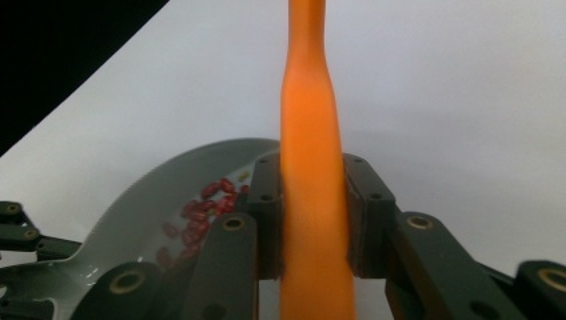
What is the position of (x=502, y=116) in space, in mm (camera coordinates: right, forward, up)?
(147, 192, 28)

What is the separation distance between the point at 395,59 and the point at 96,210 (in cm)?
29.5

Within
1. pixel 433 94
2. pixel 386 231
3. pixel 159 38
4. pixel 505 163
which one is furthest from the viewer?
pixel 159 38

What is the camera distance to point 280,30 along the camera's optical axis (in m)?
0.33

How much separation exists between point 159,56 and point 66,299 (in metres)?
0.30

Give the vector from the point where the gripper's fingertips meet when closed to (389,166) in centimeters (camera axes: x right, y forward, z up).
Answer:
(6.4, 8.4, 0.2)

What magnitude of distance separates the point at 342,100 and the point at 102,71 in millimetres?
356

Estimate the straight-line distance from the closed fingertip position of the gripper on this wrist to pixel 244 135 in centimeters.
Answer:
15.0

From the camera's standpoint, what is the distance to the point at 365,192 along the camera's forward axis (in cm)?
7.8

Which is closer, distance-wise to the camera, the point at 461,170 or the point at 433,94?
the point at 461,170

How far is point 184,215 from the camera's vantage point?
21.8 centimetres

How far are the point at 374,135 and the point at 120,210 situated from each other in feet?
0.63

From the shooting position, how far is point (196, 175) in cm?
22.4

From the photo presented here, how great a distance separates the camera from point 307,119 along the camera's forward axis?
10.6 cm

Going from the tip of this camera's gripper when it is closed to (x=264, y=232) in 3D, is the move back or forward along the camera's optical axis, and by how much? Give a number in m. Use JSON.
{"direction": "back", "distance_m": 0.035}

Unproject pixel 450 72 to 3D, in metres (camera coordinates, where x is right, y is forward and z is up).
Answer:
(0.132, 0.226, 0.068)

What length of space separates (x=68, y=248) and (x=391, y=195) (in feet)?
0.71

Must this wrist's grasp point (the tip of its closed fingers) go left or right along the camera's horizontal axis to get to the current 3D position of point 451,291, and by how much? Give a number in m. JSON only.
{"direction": "right", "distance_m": 0.020}

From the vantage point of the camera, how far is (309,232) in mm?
84

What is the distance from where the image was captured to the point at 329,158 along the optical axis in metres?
0.10

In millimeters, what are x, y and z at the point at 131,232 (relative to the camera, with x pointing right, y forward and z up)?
(-110, 210, -53)

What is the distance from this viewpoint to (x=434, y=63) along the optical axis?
23.6 centimetres

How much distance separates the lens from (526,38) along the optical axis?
0.22 m

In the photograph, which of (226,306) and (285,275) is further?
(285,275)

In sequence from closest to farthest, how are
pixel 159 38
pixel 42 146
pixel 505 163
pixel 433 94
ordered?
pixel 505 163, pixel 433 94, pixel 42 146, pixel 159 38

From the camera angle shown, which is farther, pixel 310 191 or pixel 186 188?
pixel 186 188

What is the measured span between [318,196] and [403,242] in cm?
2.9
